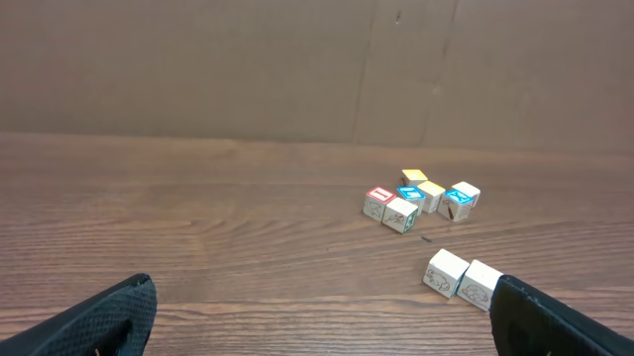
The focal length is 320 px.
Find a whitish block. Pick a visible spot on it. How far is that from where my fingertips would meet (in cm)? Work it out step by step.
Where the fingertips would meet: at (314, 292), depth ≈ 9.5 cm
Whitish block: at (448, 266), depth ≈ 31.4 cm
Forward = object depth − fingertip depth = 31.4 − 9.5 = 21.9 cm
Right of the fingertips ≈ 12.9 cm
Down from the fingertips ≈ 5.2 cm
Total distance = √(forward² + right² + down²) = √(21.9² + 12.9² + 5.2²) = 25.9 cm
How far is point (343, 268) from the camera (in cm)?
34.0
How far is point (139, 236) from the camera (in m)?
0.354
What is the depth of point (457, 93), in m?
0.615
